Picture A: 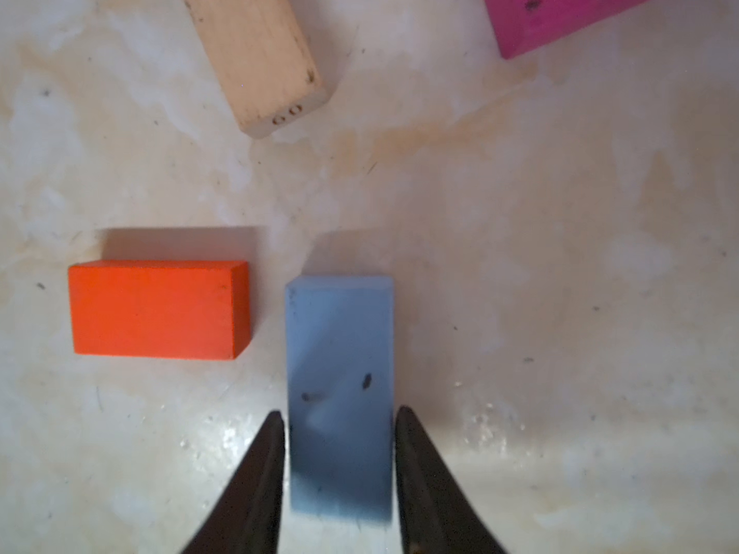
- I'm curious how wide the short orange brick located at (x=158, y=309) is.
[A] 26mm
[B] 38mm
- [A] 26mm
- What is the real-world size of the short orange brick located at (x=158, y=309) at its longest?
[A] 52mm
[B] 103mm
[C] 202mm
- [A] 52mm
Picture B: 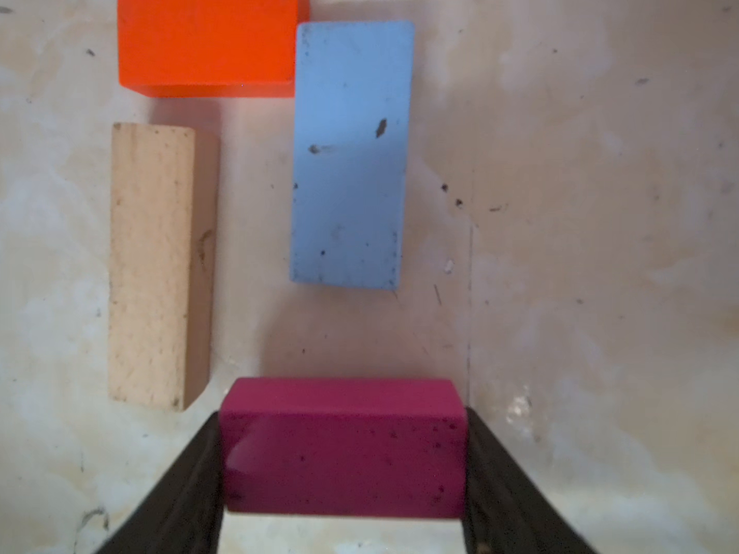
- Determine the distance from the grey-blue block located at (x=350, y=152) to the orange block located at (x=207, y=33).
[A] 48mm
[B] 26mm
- [A] 48mm
